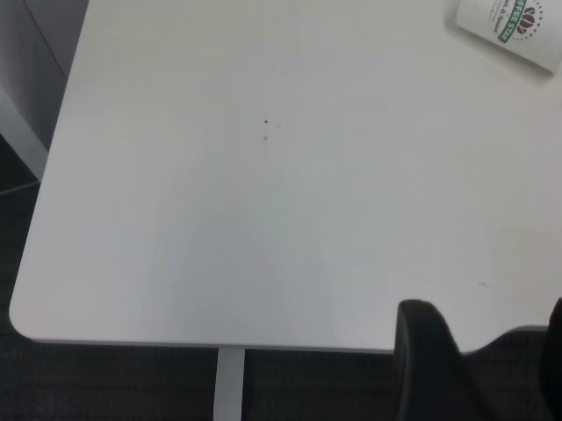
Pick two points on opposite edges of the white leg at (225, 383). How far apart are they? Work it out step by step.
Physical span ~ 6.0 cm
Endpoints: (215, 383), (242, 385)
Span in pixels = sqrt((242 - 215)**2 + (385 - 383)**2) = 27 px
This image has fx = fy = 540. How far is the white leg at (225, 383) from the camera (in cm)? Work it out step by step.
Depth = focal length * physical span / span in pixels = 540 * 6.0 / 27 = 120.0 cm
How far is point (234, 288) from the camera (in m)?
0.481
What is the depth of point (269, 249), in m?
0.497
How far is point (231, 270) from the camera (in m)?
0.488
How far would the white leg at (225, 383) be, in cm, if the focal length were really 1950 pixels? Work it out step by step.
Depth = focal length * physical span / span in pixels = 1950 * 6.0 / 27 = 433.3 cm
